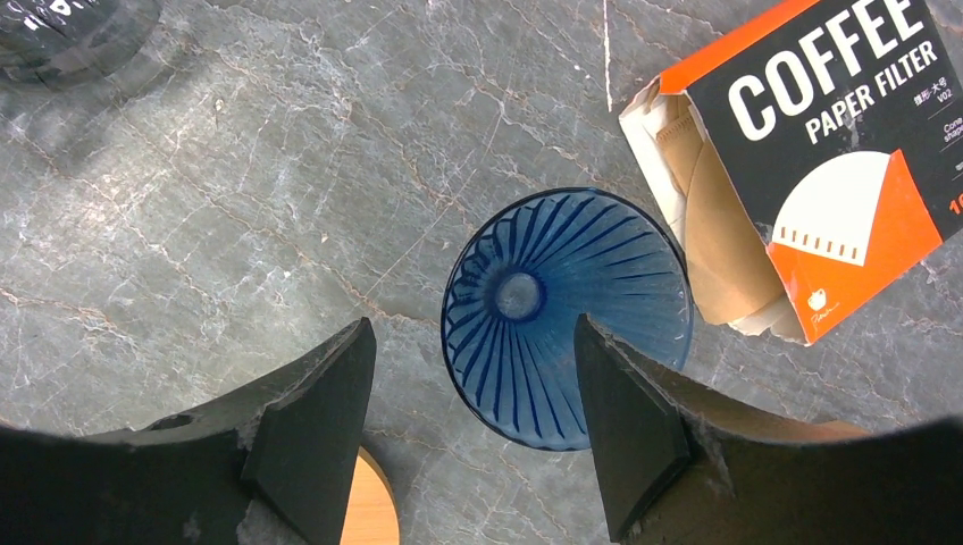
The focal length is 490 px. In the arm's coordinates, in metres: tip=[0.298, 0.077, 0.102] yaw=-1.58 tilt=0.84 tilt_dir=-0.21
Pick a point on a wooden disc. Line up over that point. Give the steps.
Wooden disc: at (376, 502)
Spot straight below the gripper: (457, 314)
Gap right in the picture ≈ -0.029 m
Gap up in the picture ≈ -0.091 m
Picture right, in the arm's axes = (cos(yaw), sin(yaw)) = (cos(-1.58), sin(-1.58)) = (-0.009, -1.000)
Picture up, in the arm's axes = (-sin(yaw), cos(yaw)) = (1.000, -0.009)
Move = gap right × picture right + gap up × picture up = -0.029 × (-0.009, -1.000) + (-0.091) × (1.000, -0.009) = (-0.091, 0.030) m
New position = tip + move = (0.298, 0.077) + (-0.091, 0.030) = (0.207, 0.107) m
Length of the move = √((-0.091)² + 0.030²) = 0.096 m
Already lined up (within 0.02 m)? 0.096 ≥ 0.02, so no
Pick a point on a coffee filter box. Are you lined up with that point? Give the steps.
Coffee filter box: at (794, 131)
Spot straight below the gripper: (457, 314)
Gap right in the picture ≈ 0.149 m
Gap up in the picture ≈ 0.074 m
Picture right, in the arm's axes = (cos(yaw), sin(yaw)) = (cos(-1.58), sin(-1.58)) = (-0.009, -1.000)
Picture up, in the arm's axes = (-sin(yaw), cos(yaw)) = (1.000, -0.009)
Move = gap right × picture right + gap up × picture up = 0.149 × (-0.009, -1.000) + 0.074 × (1.000, -0.009) = (0.073, -0.150) m
New position = tip + move = (0.298, 0.077) + (0.073, -0.150) = (0.371, -0.073) m
Length of the move = √(0.073² + (-0.150)²) = 0.167 m
Lined up (within 0.02 m)? 0.167 ≥ 0.02, so no
